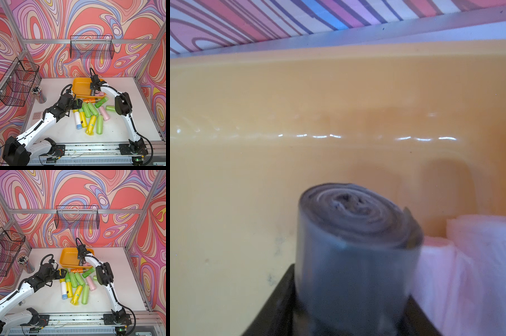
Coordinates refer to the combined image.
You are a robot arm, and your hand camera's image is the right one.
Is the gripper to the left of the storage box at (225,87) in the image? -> No.
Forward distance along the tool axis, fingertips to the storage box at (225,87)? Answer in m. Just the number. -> 0.074
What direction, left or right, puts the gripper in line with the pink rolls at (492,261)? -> right
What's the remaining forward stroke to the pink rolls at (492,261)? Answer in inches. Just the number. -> 0.2
